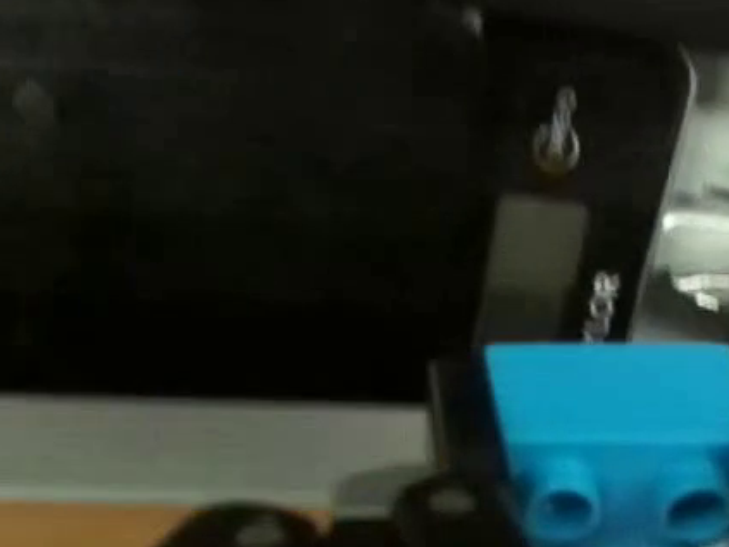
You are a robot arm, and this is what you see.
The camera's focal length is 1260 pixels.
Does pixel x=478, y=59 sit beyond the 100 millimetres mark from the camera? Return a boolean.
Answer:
true
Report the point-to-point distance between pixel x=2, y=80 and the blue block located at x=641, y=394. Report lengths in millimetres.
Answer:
The direct distance between pixel x=2, y=80 and the blue block located at x=641, y=394 works out to 165 millimetres.
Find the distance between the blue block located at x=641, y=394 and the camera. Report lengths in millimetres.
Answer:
Relative to the camera, the blue block located at x=641, y=394 sits at a depth of 154 millimetres.
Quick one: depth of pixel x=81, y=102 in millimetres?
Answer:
From the look of it, pixel x=81, y=102 is 266 millimetres from the camera.
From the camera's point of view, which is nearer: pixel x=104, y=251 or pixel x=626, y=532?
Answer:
Looking at pixel x=104, y=251 and pixel x=626, y=532, the camera sits closer to pixel x=626, y=532.
